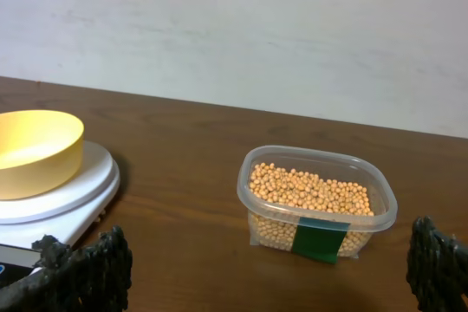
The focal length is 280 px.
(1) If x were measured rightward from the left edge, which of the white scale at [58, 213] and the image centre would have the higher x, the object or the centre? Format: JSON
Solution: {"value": "the centre"}
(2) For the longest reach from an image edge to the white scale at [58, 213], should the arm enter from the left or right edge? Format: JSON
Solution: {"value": "right"}
